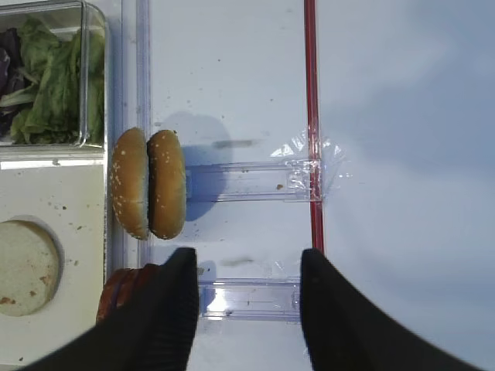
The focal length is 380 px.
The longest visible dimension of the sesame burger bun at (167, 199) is 0.087 m.
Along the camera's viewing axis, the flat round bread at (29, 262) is 0.366 m out.
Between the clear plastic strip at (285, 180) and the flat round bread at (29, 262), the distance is 0.258 m.
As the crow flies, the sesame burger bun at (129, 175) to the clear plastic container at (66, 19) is 0.210 m.
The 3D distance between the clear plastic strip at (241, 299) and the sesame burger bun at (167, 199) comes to 0.130 m.
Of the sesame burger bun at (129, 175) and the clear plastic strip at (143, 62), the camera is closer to the sesame burger bun.
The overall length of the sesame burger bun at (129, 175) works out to 0.079 m.
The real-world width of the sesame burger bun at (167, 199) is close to 0.027 m.
